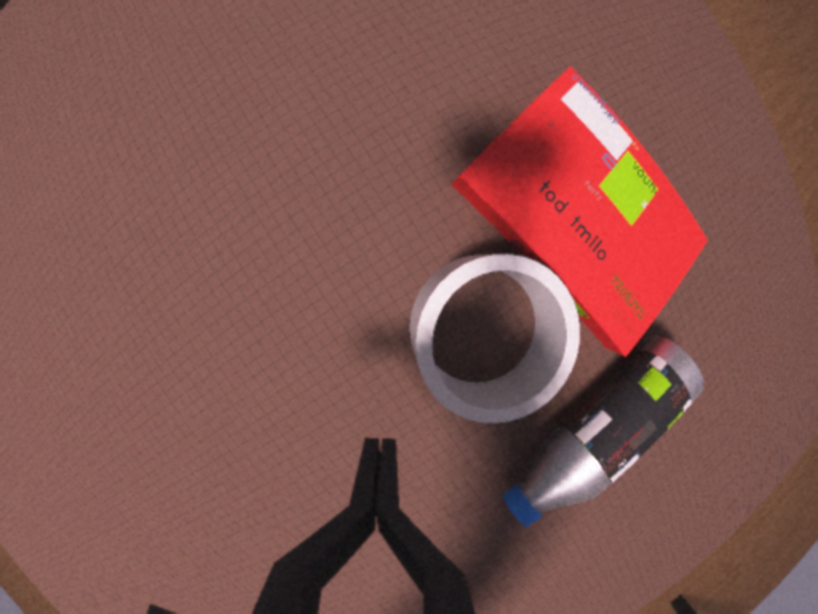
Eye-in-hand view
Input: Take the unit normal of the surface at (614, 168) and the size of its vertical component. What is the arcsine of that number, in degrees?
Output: 90 deg
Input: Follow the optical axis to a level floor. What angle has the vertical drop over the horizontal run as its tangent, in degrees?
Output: 82 deg
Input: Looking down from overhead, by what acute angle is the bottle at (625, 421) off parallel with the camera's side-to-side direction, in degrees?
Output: 40 deg
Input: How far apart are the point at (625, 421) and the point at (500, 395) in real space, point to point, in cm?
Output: 8.4 centimeters
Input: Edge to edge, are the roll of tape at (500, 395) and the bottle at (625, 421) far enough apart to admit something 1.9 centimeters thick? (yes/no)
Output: Yes
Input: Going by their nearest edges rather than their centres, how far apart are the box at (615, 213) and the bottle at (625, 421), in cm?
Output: 1.1 centimeters
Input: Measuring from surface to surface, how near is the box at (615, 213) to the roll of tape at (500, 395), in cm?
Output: 0.6 centimeters
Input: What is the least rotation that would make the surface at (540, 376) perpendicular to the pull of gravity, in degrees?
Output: 90 deg
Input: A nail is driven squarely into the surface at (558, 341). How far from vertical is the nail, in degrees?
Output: 89 deg
